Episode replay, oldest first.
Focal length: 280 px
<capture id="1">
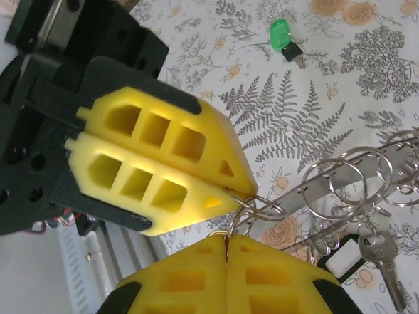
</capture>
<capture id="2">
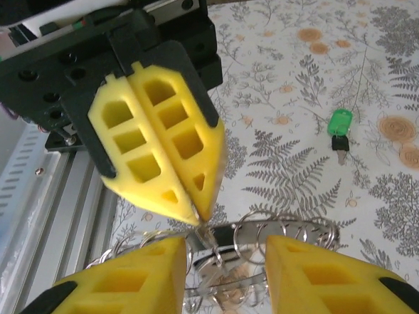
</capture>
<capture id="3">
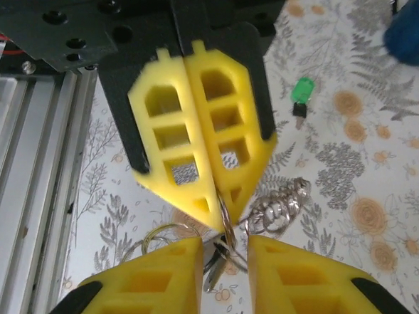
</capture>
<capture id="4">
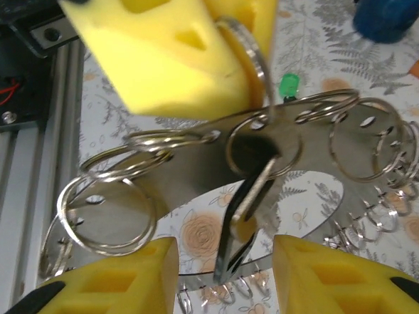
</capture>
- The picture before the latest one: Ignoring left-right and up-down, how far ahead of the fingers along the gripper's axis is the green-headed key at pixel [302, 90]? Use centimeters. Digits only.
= 28.2
